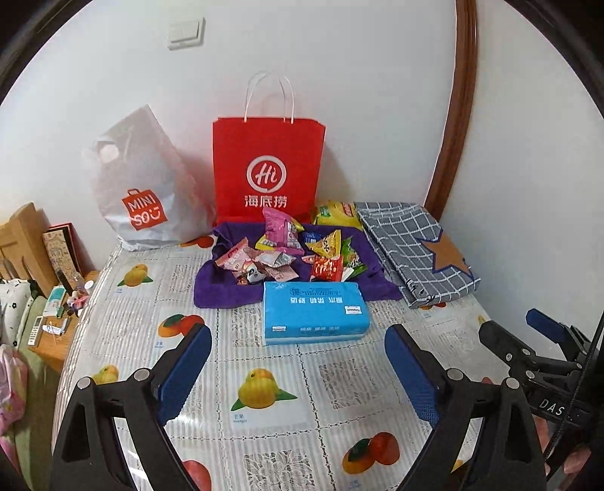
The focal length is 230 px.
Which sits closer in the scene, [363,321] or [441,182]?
[363,321]

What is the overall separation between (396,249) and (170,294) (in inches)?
18.76

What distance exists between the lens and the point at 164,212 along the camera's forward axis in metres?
0.422

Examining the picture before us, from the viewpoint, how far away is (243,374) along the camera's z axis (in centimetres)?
29.4

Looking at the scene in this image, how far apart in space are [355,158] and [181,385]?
665 mm

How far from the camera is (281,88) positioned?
0.447 metres

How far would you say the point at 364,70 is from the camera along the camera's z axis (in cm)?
43.6

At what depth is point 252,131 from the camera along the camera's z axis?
15.82 inches

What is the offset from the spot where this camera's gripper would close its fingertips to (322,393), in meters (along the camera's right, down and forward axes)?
(0.034, 0.145, 0.151)

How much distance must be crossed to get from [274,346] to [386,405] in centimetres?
19.1

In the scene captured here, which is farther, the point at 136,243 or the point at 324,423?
the point at 136,243

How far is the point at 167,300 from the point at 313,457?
34.8cm

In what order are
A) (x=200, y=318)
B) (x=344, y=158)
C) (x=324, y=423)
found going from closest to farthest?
(x=324, y=423) → (x=200, y=318) → (x=344, y=158)

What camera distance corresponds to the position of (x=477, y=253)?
56.1 centimetres

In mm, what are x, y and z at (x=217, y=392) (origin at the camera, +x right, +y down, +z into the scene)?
(-109, 175, 266)

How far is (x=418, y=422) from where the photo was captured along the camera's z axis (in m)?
0.245

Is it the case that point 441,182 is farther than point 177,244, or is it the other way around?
point 441,182

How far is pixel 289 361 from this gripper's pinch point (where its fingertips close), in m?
0.219

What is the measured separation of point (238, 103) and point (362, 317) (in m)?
0.537

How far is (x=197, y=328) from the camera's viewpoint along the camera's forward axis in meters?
0.104

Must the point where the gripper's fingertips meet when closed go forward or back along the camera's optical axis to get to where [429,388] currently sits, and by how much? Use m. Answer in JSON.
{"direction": "back", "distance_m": 0.065}

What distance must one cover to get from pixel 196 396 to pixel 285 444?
133mm

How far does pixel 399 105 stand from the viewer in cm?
50.8

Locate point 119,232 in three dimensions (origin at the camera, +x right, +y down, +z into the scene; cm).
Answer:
(-41.3, -7.0, 41.8)

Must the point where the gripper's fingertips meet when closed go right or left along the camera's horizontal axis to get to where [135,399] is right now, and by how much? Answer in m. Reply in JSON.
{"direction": "left", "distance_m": 0.055}

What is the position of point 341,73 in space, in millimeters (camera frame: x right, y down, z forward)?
(109, -481, 438)

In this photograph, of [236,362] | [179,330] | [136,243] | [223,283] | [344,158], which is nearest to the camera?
[236,362]
